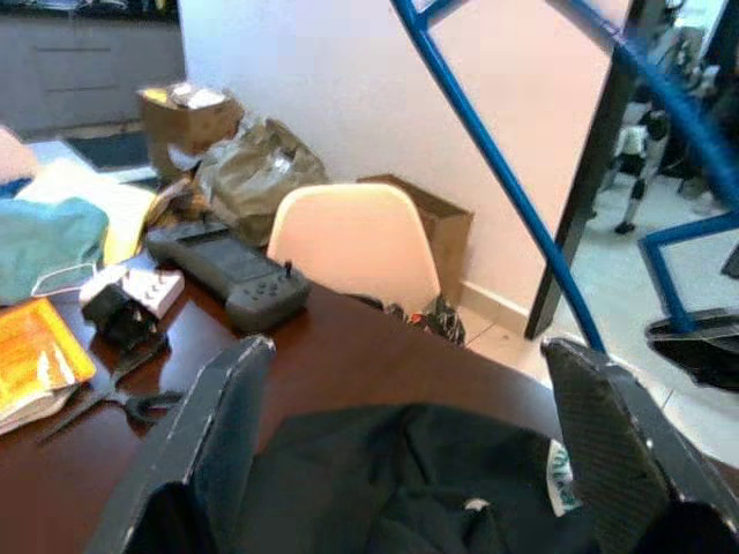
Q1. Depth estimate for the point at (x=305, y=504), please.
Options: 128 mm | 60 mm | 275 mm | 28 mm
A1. 275 mm

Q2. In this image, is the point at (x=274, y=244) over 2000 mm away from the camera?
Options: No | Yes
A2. No

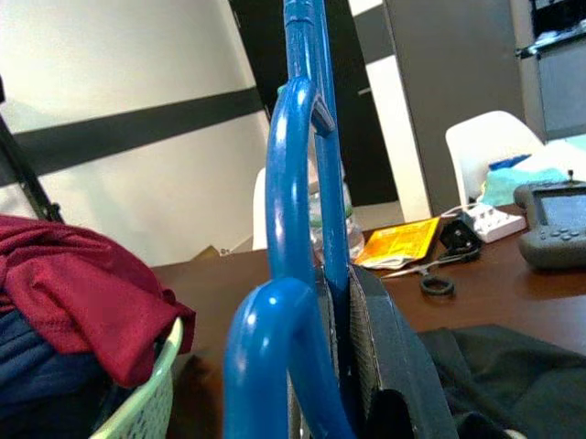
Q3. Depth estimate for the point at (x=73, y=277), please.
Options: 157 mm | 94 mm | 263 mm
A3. 263 mm

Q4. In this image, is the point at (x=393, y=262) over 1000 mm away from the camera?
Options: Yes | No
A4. No

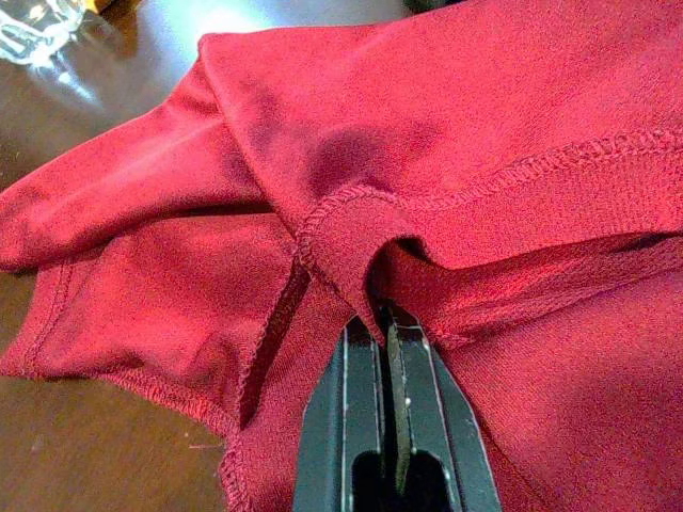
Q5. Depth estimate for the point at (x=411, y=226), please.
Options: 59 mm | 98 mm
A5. 98 mm

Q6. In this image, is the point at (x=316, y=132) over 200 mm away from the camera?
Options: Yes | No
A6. No

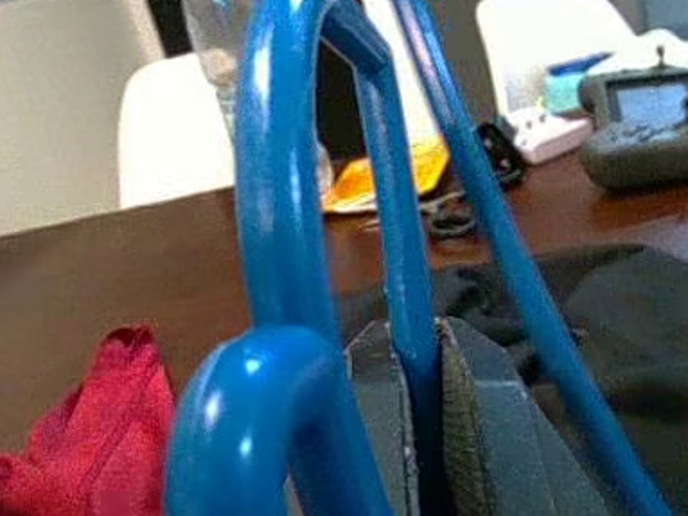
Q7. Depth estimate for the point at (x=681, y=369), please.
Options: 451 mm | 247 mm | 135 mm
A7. 247 mm

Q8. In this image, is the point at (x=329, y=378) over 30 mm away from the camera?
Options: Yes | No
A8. Yes

